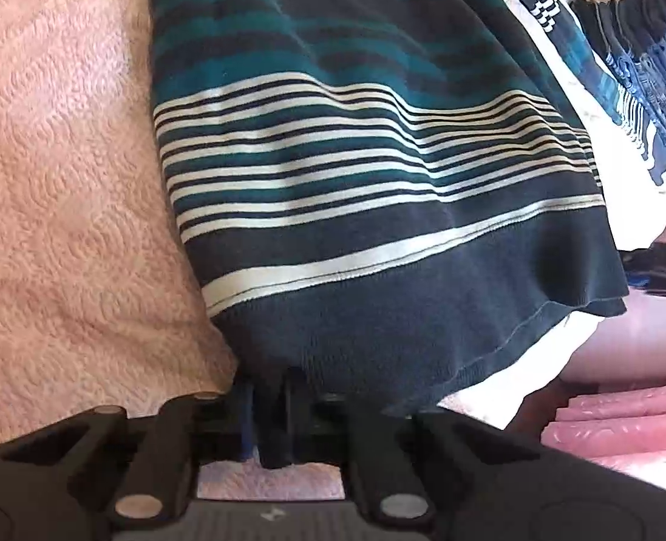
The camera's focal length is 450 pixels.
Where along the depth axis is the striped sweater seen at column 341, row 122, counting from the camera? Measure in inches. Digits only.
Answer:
6.9
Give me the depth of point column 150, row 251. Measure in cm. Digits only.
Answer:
14.5
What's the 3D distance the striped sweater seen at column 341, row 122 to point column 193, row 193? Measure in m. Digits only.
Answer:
0.067
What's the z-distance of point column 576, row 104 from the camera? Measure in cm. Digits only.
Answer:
45.0
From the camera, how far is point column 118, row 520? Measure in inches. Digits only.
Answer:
2.1
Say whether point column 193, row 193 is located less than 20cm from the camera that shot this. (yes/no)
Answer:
Yes
